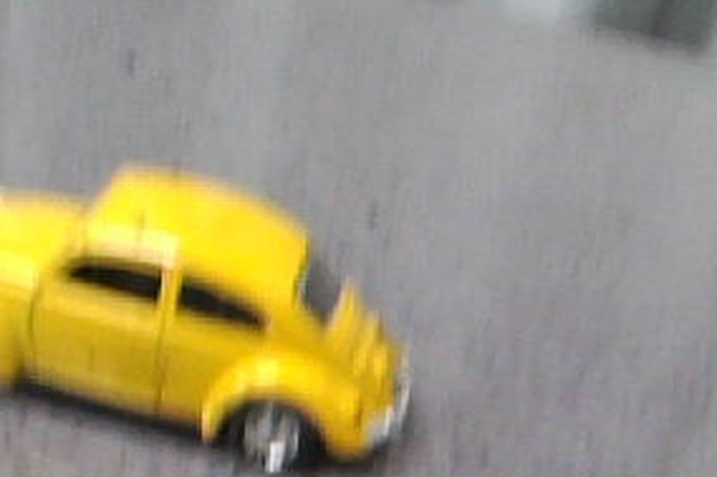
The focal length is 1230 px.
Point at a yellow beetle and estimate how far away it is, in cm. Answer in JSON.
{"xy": [170, 299], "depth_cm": 24.2}
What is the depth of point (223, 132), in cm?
40.7
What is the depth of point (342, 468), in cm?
26.0
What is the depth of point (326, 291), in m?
0.256
